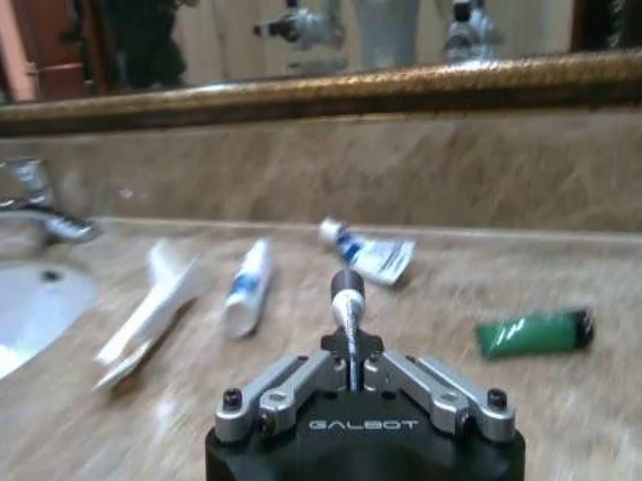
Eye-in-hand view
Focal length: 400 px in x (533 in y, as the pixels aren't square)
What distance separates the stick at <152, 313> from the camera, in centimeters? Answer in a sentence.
From the viewpoint of this photo, the stick at <152, 313> is 41.9 centimeters away.
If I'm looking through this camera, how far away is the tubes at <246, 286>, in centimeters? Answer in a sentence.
Relative to the camera, the tubes at <246, 286> sits at a depth of 44.1 centimeters.
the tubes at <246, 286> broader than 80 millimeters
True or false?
false
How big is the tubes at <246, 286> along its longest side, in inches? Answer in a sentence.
In the real world, the longest dimension of the tubes at <246, 286> is about 5.1 inches.
